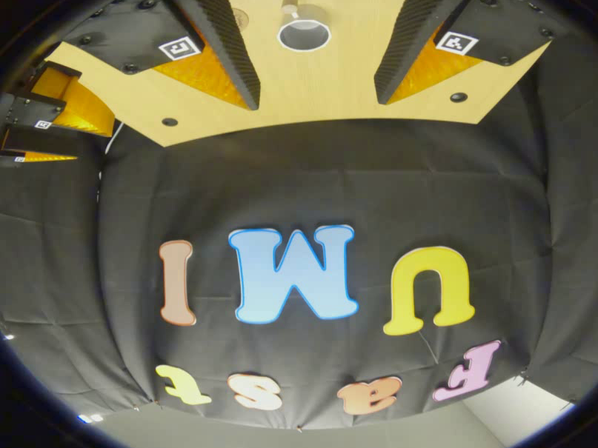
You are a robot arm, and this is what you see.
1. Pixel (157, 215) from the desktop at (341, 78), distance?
roughly 30.7 in
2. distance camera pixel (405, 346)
It's roughly 24.1 in from the lens.
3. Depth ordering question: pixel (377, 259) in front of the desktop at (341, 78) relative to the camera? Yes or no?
no
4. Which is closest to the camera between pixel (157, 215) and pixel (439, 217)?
Pixel (439, 217) is in front.
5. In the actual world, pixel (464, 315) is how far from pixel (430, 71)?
roughly 33.1 in
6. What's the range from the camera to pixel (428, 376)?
That's 23.1 in.
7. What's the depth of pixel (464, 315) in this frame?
I'd estimate 23.7 in.
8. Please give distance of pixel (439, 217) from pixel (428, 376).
26.2 in
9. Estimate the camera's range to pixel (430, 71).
3.1 in.
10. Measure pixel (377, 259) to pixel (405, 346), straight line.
Somewhere around 13.8 in.
